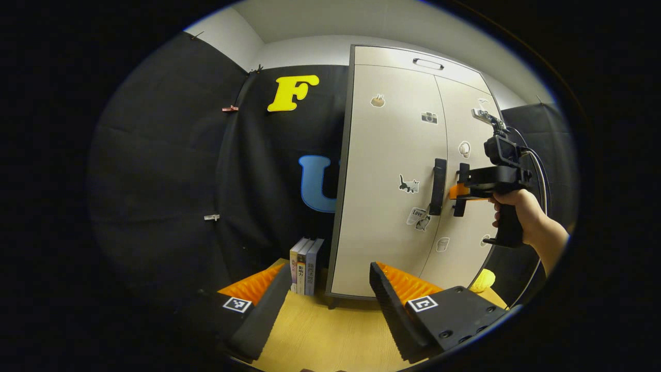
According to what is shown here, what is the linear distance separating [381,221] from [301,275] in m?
0.392

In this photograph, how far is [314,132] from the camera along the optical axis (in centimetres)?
79.9

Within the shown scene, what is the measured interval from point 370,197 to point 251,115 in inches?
34.15

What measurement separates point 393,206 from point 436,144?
21.3 cm

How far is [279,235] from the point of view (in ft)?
2.859

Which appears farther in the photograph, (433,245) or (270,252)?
(270,252)

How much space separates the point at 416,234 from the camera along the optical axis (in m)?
0.363

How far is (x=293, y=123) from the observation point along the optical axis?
806 millimetres

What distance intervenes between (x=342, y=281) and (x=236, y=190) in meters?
0.781

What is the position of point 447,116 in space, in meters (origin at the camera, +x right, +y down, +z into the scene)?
(0.322, -0.221, 0.323)

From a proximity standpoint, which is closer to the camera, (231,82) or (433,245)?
(433,245)

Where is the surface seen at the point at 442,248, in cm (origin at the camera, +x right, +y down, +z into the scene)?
(30.8, 18.8, 34.4)

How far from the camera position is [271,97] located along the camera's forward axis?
806mm

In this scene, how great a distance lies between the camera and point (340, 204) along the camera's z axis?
398 mm

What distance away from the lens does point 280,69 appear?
0.793 meters

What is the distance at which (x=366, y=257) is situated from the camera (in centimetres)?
39.5

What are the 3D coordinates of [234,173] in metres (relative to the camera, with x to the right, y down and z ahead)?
(-0.546, -0.092, 0.832)

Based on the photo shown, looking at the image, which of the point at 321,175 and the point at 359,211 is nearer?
the point at 359,211

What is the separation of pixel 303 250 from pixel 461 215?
51.4 cm

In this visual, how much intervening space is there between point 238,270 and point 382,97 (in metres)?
1.285

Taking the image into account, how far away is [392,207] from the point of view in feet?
1.227
